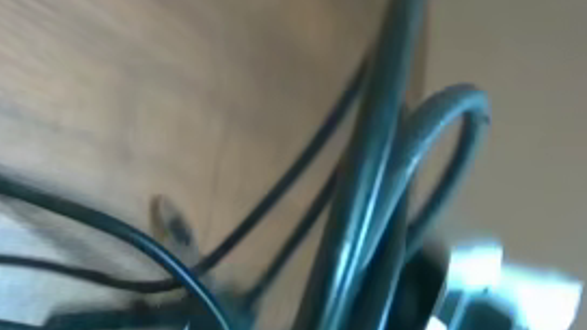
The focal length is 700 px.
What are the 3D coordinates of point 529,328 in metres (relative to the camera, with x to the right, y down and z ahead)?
(0.070, 0.049, 0.207)

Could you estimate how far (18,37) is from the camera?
1.099 feet

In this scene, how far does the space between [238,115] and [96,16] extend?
0.508ft

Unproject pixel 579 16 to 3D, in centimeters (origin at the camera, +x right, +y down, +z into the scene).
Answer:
(34.4, -17.9, 86.4)

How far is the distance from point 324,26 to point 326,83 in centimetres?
5.0

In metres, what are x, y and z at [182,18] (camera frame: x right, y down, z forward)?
(-0.072, -0.094, 0.453)

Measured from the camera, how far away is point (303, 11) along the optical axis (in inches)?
23.78

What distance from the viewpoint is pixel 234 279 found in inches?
20.17

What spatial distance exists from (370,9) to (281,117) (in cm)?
22.7

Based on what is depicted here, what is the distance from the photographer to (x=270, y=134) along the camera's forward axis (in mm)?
558

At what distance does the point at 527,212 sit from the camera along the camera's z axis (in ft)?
2.771

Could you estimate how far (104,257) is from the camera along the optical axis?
390 mm

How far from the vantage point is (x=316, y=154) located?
63.3 cm

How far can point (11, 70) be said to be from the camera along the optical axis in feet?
1.086

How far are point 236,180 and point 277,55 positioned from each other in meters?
0.116

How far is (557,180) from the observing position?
32.98 inches
